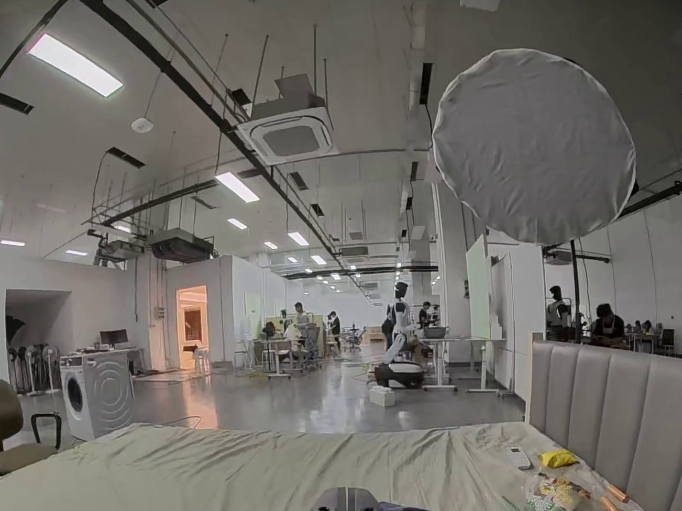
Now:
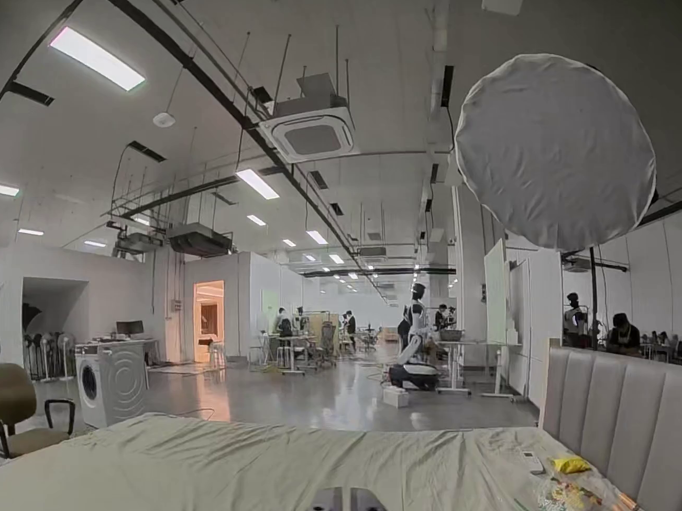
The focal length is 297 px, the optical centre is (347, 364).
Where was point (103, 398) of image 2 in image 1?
[89, 410]
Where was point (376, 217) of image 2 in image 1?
[357, 217]
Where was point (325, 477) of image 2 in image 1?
[313, 482]
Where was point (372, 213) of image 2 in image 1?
[353, 213]
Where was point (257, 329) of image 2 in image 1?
[241, 333]
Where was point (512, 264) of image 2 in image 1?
[494, 259]
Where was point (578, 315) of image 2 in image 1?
[561, 308]
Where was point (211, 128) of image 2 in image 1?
[190, 132]
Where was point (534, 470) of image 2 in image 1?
[521, 466]
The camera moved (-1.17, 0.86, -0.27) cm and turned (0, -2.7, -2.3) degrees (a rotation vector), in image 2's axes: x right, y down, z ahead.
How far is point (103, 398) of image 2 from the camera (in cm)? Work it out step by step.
In image 1: (89, 410)
Lens distortion: too large to triangulate
Depth by eye ~ 212.0 cm
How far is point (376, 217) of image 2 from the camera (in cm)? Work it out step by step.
In image 1: (357, 217)
Lens distortion: too large to triangulate
Depth by eye ~ 802.1 cm
